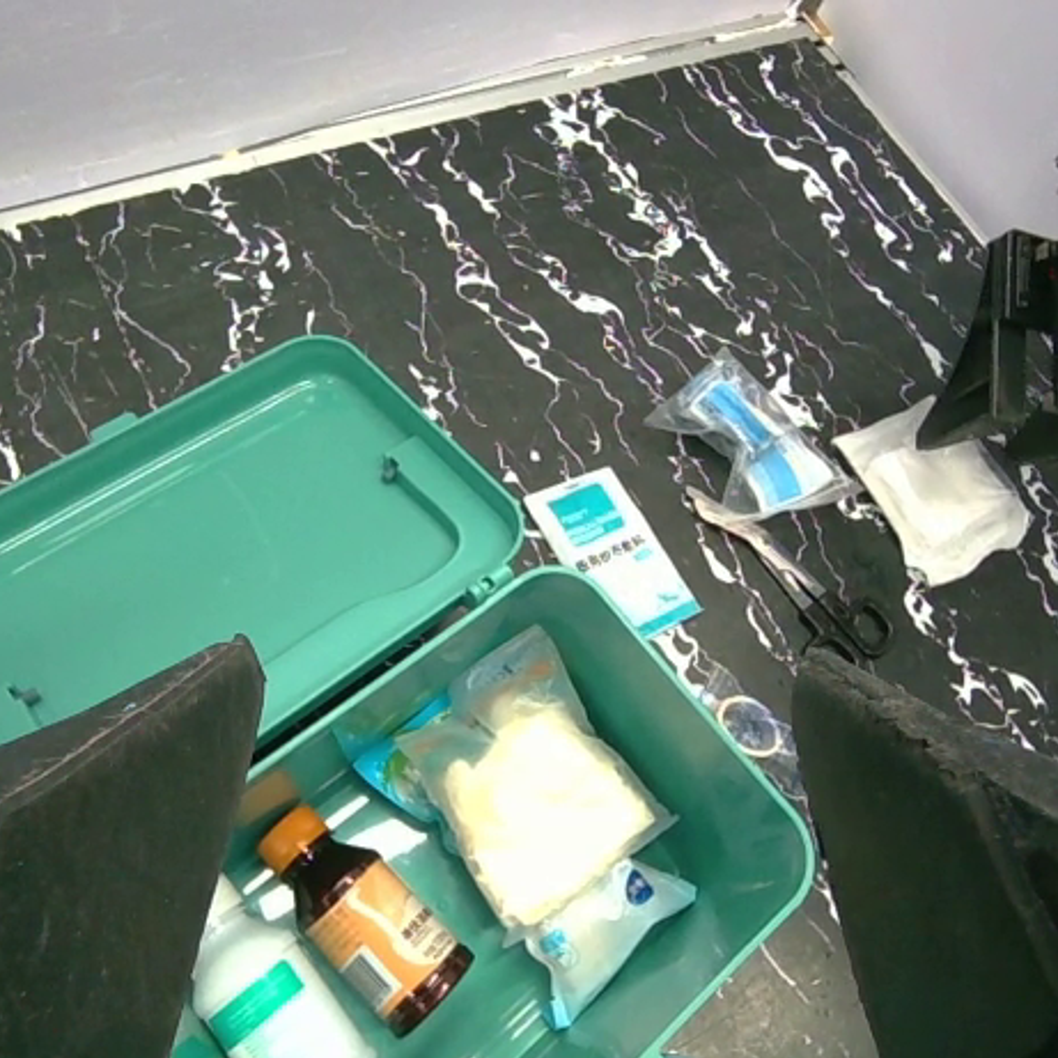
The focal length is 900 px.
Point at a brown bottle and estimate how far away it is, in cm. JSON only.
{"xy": [382, 939], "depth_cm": 35.8}
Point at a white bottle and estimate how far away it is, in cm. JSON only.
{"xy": [260, 997], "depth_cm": 34.2}
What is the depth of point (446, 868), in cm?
40.9
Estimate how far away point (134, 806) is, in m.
0.104
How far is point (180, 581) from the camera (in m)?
0.366
